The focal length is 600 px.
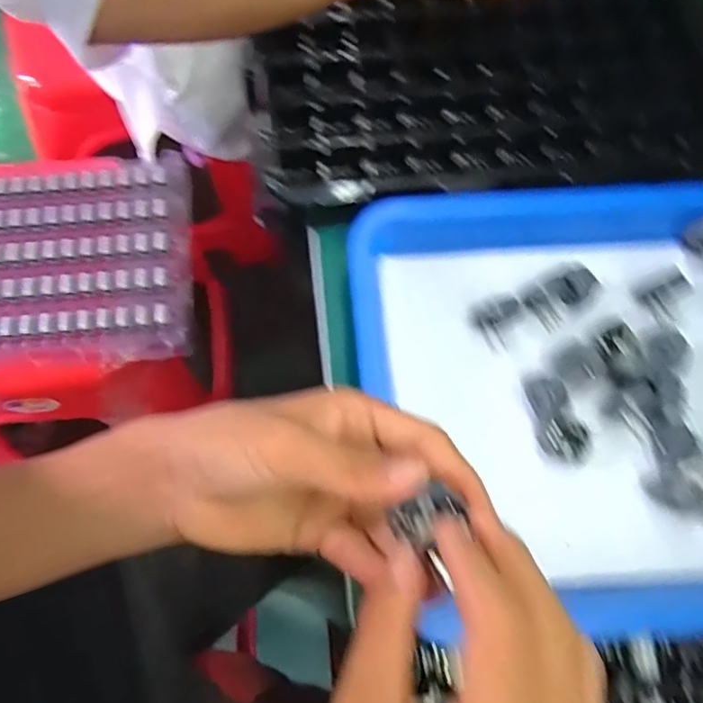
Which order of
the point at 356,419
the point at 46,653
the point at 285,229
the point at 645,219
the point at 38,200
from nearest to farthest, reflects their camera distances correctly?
1. the point at 356,419
2. the point at 46,653
3. the point at 645,219
4. the point at 38,200
5. the point at 285,229

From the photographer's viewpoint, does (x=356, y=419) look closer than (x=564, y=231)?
Yes

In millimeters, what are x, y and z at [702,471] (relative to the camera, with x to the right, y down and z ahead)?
(205, 70, 381)

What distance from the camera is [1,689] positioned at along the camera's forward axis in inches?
14.05

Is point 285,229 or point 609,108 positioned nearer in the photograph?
point 609,108

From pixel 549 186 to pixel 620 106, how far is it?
0.120m

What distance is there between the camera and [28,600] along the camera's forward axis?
0.375 meters

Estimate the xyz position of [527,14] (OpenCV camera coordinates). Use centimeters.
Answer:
(13.6, -26.5, 47.6)

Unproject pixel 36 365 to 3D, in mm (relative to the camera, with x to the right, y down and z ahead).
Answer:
(-331, 15, 600)

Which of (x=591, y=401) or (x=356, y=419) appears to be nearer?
(x=356, y=419)

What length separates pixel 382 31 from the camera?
17.85 inches

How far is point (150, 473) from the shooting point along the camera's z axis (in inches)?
10.13

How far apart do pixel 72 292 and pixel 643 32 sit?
22.38 inches

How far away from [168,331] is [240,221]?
0.483 meters

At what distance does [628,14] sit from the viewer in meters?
0.485

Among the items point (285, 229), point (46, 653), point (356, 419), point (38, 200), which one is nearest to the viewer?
point (356, 419)

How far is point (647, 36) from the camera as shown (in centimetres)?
48.9

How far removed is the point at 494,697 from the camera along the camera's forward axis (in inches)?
6.57

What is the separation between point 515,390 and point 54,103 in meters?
0.706

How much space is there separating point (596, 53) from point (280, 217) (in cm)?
61.6

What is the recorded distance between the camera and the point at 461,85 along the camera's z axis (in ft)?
1.472

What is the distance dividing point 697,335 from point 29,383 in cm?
60.0

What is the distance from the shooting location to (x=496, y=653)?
0.566ft
